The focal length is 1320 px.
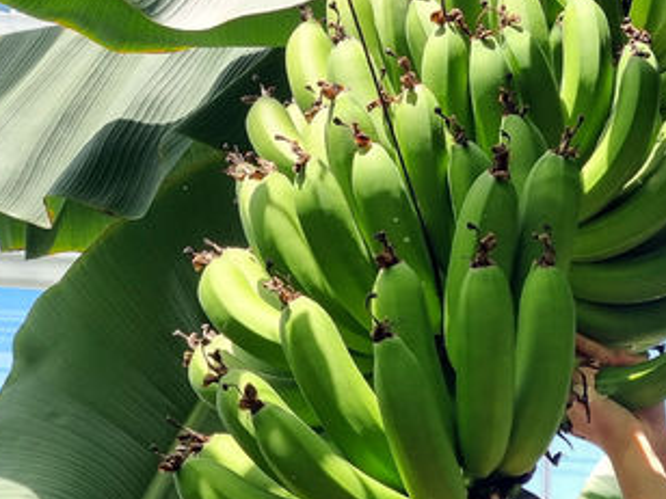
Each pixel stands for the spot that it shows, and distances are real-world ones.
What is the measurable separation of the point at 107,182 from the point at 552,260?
1165 mm

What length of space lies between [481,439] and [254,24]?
1119 mm

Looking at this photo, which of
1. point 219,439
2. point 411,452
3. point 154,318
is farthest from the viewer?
point 154,318

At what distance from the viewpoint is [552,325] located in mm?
1086

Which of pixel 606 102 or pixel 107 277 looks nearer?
pixel 606 102

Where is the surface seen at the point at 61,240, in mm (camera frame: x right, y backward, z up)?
(-502, -2531, 15)

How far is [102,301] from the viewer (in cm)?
208

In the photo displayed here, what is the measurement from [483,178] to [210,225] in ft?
3.46

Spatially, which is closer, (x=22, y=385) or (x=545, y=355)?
(x=545, y=355)

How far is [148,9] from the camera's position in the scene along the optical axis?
6.03 ft

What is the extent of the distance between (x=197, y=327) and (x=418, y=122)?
0.86 metres

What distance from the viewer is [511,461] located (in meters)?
1.12

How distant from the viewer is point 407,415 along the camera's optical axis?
3.42 feet

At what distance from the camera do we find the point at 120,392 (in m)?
2.05

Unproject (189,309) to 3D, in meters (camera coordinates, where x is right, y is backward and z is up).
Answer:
(-0.22, -2.07, -0.09)

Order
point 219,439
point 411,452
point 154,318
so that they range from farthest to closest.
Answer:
point 154,318
point 219,439
point 411,452

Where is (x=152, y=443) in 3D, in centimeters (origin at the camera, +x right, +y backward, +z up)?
(-28, -206, -30)

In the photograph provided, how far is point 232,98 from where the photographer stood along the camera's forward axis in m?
2.12

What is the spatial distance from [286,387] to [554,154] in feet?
1.17

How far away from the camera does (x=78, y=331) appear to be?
2.07 meters

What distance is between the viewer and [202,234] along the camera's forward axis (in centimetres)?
213

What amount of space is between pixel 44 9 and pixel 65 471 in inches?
29.4

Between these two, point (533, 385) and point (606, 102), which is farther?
point (606, 102)
